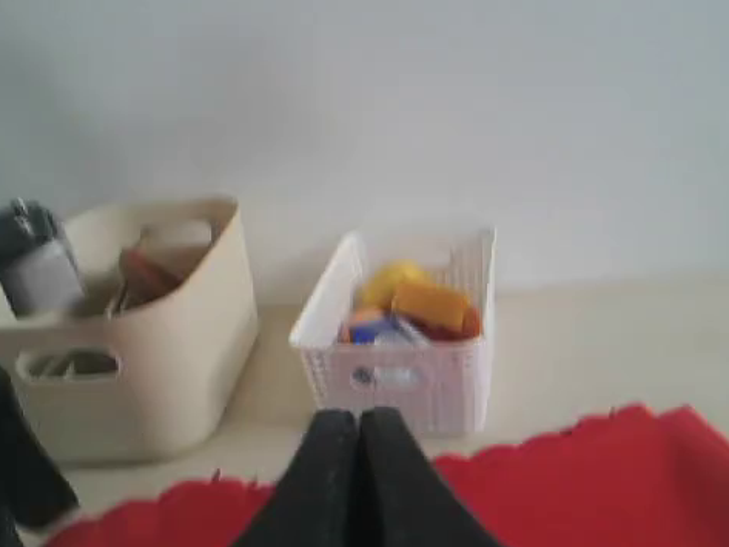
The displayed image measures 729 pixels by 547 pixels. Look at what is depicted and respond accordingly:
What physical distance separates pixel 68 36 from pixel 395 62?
11.60 inches

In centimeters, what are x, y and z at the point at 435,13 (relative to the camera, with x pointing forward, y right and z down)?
(63.6, 5.9, -21.9)

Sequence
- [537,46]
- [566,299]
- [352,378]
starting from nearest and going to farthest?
[352,378], [537,46], [566,299]

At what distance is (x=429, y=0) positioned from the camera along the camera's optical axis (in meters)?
0.63

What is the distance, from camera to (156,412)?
1.890 ft

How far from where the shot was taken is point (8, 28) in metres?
0.68

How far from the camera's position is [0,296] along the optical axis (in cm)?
60.9

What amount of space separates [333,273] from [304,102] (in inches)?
6.26

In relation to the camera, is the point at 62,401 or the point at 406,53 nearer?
the point at 62,401

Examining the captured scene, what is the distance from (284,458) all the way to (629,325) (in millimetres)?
320

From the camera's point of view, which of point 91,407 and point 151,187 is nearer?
point 91,407

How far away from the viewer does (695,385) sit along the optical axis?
58.8 cm

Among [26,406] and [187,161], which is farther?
[187,161]

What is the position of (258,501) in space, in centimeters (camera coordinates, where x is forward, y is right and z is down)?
(53.7, -7.5, 16.0)

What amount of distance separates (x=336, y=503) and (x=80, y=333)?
0.48m

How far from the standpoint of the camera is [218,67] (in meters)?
0.68

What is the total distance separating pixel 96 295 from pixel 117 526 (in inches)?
10.67

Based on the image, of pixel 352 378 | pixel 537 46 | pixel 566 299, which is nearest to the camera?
pixel 352 378

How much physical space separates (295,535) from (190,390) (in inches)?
20.66

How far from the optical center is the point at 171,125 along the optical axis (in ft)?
2.34

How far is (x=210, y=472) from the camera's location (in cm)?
58.2

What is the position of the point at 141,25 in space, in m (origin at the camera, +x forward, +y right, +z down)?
(0.665, -0.198, -0.220)

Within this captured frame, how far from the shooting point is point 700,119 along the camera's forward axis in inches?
25.98
